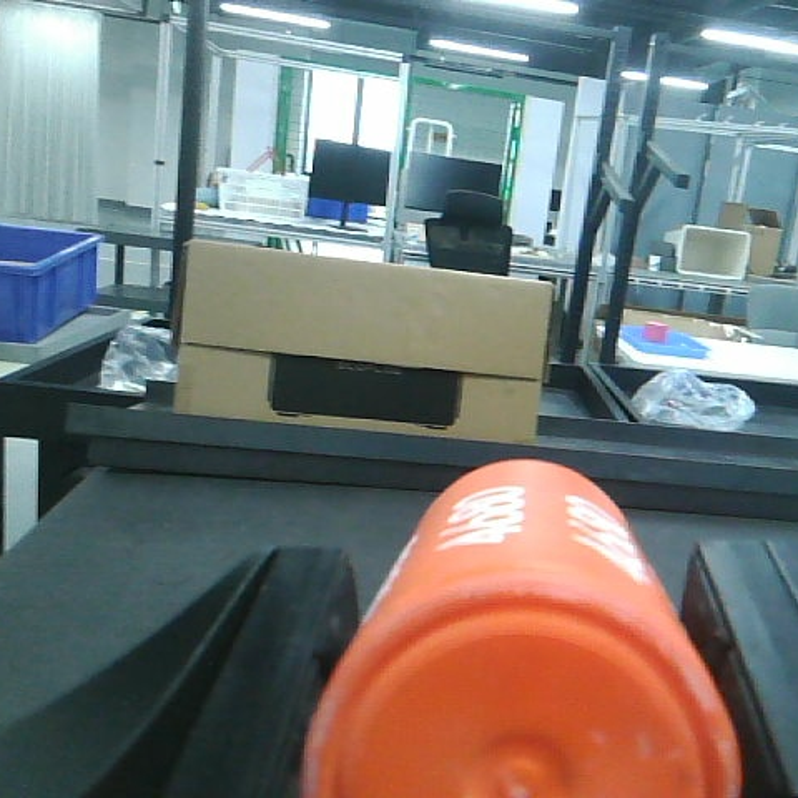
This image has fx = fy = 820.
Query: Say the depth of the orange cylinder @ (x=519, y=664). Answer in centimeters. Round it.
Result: 8 centimeters
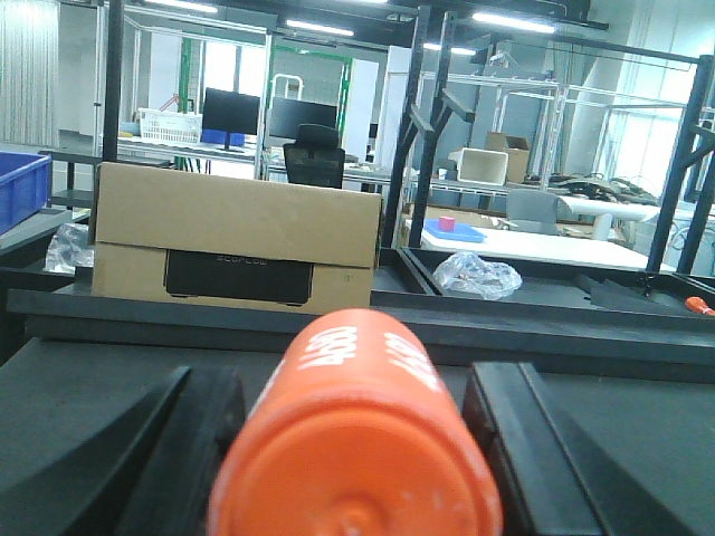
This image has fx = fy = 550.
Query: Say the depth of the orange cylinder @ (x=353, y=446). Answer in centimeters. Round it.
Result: 8 centimeters
